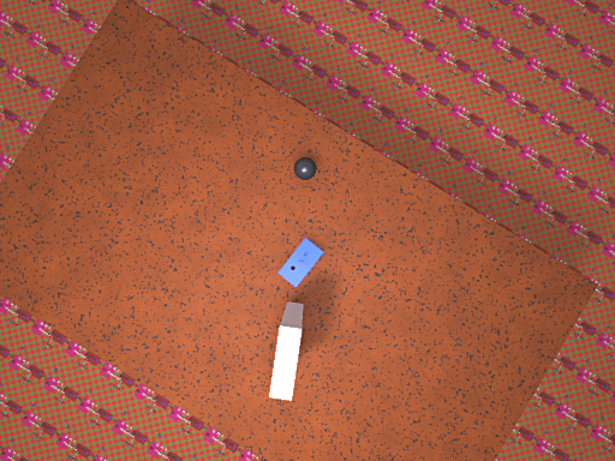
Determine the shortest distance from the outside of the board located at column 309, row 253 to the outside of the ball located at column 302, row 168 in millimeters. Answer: 109 millimetres
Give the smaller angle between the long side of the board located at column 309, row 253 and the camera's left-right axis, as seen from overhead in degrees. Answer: 52°
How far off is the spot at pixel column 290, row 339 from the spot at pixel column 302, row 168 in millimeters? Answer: 302 millimetres
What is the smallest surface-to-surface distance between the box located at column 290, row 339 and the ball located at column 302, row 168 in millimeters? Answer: 236 millimetres
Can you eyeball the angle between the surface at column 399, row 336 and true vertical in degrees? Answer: 90°
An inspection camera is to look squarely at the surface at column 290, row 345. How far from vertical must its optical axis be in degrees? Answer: 0°
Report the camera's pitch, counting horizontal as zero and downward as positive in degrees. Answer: 89°
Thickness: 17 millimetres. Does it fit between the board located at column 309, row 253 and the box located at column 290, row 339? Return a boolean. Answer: true
